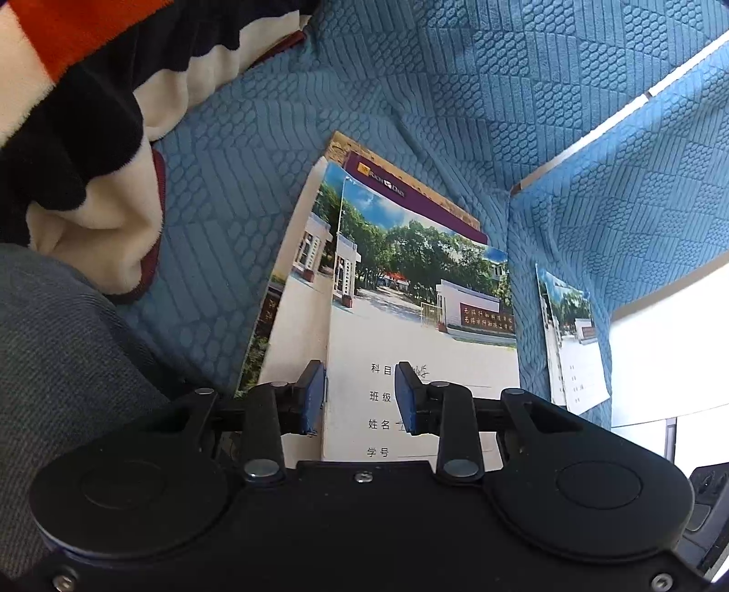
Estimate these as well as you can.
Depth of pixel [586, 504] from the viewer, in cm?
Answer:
4.1
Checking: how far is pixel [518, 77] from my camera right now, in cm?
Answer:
32.9
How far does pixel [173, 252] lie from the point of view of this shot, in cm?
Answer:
18.9
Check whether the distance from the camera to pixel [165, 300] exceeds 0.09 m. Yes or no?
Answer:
Yes
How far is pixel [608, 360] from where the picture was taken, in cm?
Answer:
51.0
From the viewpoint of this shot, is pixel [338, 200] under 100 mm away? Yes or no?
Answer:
No
